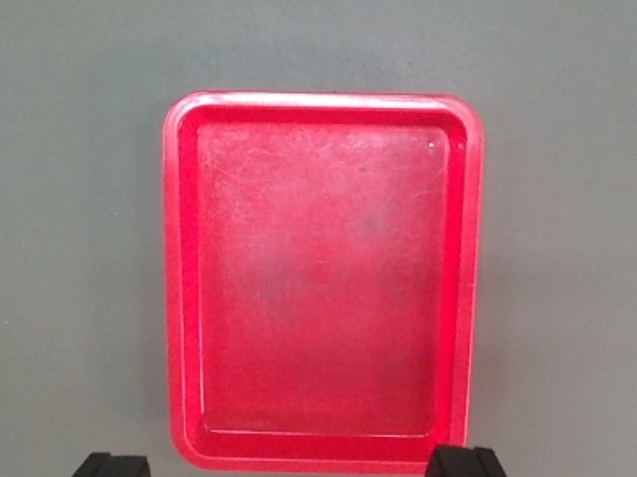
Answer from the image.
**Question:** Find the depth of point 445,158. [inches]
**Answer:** around 21.3 inches

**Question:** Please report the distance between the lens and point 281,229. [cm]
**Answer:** around 55.7 centimeters

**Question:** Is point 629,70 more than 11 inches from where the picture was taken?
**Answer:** yes

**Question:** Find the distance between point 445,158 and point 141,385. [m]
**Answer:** around 0.347 meters

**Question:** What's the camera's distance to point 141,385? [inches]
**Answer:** around 22.9 inches

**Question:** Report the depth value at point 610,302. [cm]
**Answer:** around 55.2 centimeters

